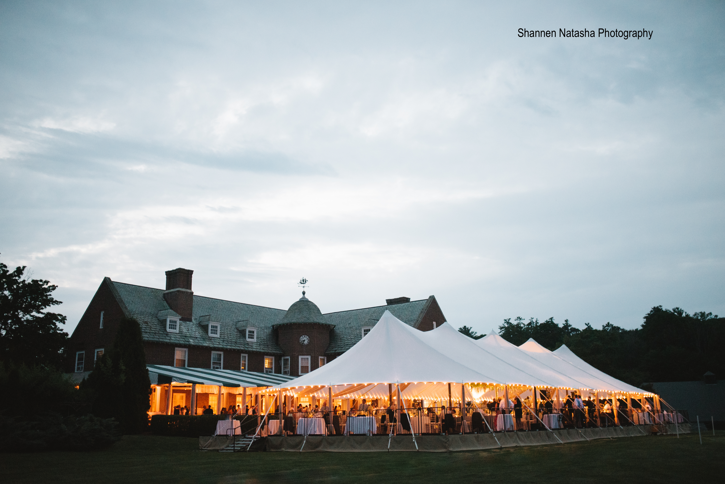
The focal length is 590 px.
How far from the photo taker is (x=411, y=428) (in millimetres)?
15508

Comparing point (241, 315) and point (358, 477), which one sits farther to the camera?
point (241, 315)

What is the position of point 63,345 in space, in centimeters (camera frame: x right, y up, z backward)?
(-1855, -640, -3656)

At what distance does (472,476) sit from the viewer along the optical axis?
32.1ft

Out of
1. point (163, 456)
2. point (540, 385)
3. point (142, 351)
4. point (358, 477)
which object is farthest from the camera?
point (142, 351)

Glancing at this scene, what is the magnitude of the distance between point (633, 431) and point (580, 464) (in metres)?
15.2

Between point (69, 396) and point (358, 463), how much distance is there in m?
11.1

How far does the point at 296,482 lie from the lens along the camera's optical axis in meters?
9.48

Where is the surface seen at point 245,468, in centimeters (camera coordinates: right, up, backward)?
(-242, -468, -1221)

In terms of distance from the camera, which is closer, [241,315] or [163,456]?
[163,456]

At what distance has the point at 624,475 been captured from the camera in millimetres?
9398

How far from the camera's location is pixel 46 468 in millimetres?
12719

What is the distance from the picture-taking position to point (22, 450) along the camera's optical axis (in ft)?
51.2

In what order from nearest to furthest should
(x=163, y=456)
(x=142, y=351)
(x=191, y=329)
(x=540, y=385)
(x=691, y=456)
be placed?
(x=691, y=456)
(x=163, y=456)
(x=540, y=385)
(x=142, y=351)
(x=191, y=329)

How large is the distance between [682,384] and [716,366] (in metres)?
11.7

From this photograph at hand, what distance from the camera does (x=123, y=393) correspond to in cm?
2303

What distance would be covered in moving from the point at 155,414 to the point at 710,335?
2069 inches

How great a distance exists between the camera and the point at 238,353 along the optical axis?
3684 cm

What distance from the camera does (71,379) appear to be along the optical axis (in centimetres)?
1916

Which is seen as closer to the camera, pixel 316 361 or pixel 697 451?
pixel 697 451

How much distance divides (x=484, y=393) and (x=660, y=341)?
40.2 metres

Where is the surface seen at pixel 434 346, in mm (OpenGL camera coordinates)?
(2486, -3626, -20406)

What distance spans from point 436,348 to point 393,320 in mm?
1771
